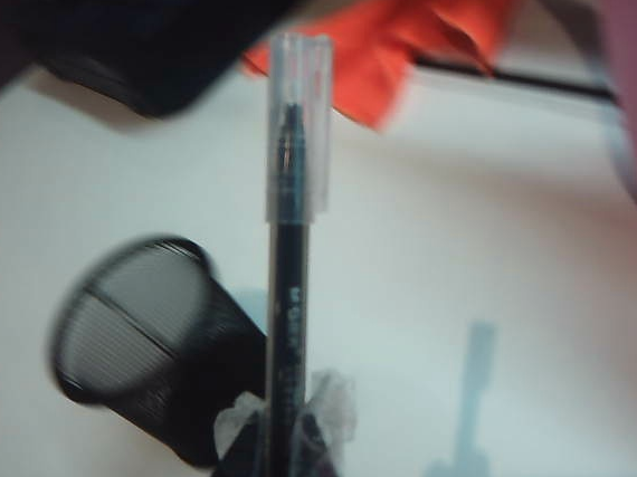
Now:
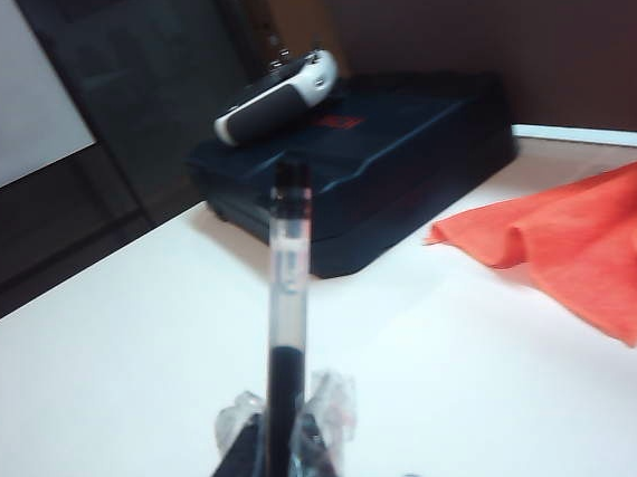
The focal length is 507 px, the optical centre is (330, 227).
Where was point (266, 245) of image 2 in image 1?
[106, 96]
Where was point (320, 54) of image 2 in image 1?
out of view
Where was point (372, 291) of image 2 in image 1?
[201, 120]
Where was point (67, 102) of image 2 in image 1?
out of view
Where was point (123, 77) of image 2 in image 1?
out of view
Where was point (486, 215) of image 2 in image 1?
hidden
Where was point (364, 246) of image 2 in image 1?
[190, 83]
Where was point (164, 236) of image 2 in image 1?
[9, 103]
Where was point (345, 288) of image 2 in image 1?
[180, 122]
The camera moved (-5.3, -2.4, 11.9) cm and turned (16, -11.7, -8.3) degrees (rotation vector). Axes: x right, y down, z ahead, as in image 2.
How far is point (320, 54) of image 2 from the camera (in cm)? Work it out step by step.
Same point in image 1: out of view, so can't triangulate
Depth by eye: about 60.9 cm
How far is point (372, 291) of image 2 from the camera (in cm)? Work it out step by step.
Same point in image 1: (201, 120)
Lens distortion: small
With the camera's turn undone = (201, 120) rotated by (-16, 11.7, 8.3) degrees = (315, 255)
Shift in x = 315 - 372 = -57 px
Pixels from centre = 315 - 330 = -15 px
Depth = (focal length * move right - pixels from centre * move ahead) / shift = (507 * (-5.3) - (-15) * 11.9) / (-57) = (-2687.1 - (-178.5)) / (-57) = -2508.6 / (-57) = 44.0 cm
